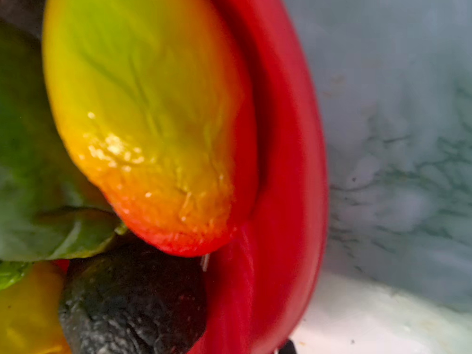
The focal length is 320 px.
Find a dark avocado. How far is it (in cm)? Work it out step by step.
Location: (131, 313)
Edges: (65, 335), (204, 295)
Span in pixels = √((204 − 65)² + (335 − 295)²) = 145 px
Physical span ≈ 4.9 cm
Depth = focal length × physical span ÷ span in pixels = 320 × 4.9 ÷ 145 = 10.8 cm
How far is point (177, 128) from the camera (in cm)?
6.3
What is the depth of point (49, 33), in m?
0.064
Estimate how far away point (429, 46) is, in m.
0.078
